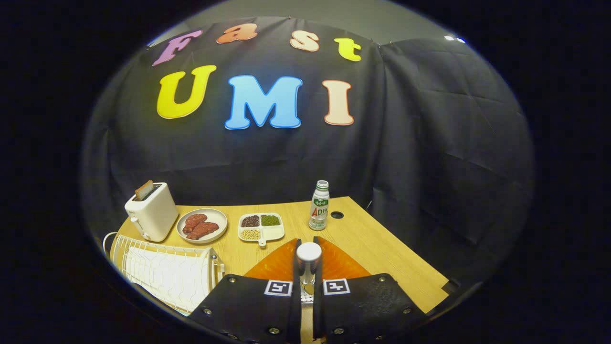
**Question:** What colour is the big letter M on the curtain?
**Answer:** The letter M is blue.

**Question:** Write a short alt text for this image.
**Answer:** A fisheye view from a gripper shows a wooden table with a toaster, food dishes and a bottle in front of a black curtain.

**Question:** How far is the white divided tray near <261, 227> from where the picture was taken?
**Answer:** approximately 48.7 cm

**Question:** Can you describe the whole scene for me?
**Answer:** A gripper reaches over a light wooden table that holds a white toaster, a plate of reddish-brown food, a divided tray of small foods, a bottle and a white wire rack with a white cloth-like sheet on it. Behind the table hangs a black curtain with colourful letters spelling "Fast UMI". The picture is round with dark edges, as if taken through a fisheye lens.

